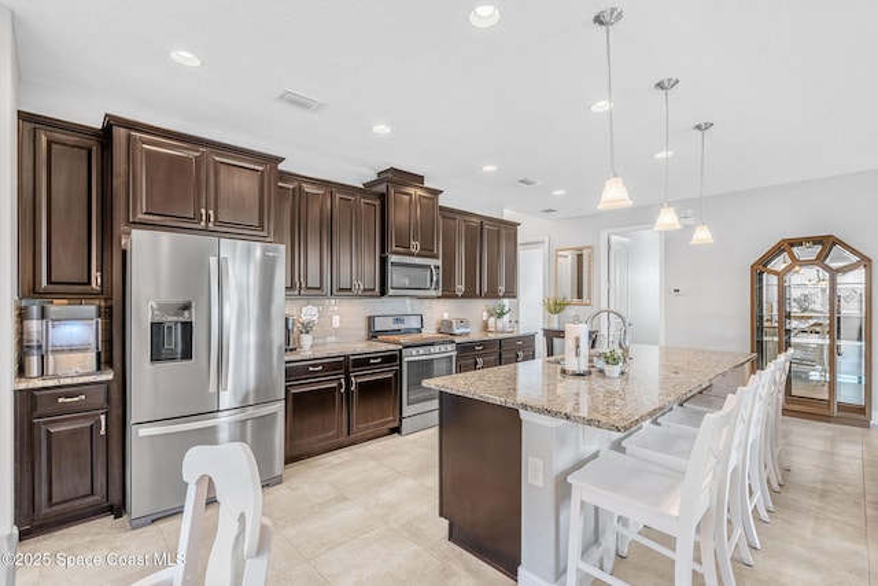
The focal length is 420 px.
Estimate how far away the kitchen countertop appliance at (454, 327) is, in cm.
509.8
